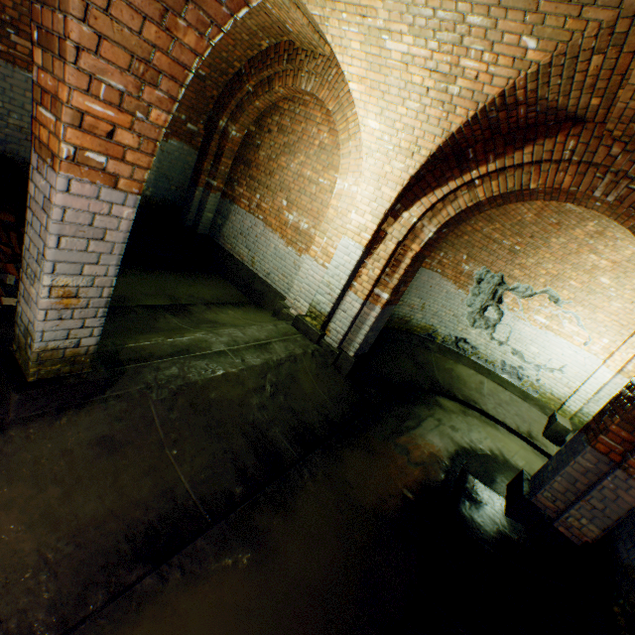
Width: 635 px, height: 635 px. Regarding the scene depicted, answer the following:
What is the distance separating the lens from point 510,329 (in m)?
8.40

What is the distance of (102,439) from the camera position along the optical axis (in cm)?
264

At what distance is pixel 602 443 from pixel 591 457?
0.77 ft

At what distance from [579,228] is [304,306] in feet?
19.4

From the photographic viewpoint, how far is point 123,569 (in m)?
2.16

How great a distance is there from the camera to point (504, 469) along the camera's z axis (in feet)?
18.4

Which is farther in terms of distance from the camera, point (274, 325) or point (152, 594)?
point (274, 325)

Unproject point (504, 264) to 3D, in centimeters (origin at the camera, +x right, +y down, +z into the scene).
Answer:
(456, -129, 774)

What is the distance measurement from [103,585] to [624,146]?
6.13m

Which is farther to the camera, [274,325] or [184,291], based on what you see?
[184,291]

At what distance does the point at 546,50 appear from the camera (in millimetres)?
2695

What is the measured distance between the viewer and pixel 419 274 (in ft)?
23.7

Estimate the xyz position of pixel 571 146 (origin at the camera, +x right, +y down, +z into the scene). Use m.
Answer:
(2.98, -2.01, 3.72)

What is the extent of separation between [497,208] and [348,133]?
3.40 metres

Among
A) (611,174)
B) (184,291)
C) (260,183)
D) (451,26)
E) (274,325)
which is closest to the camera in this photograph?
(451,26)

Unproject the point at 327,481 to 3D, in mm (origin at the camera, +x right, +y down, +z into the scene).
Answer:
(124, 1955, 3779)

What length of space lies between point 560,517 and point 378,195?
195 inches

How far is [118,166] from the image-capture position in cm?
197

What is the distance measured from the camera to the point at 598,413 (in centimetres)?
431

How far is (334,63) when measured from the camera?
209 inches

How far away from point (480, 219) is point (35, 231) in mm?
7175

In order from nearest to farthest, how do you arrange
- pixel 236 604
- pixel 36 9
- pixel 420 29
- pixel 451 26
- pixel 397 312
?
pixel 36 9 < pixel 236 604 < pixel 451 26 < pixel 420 29 < pixel 397 312

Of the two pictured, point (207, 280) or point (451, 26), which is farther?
point (207, 280)
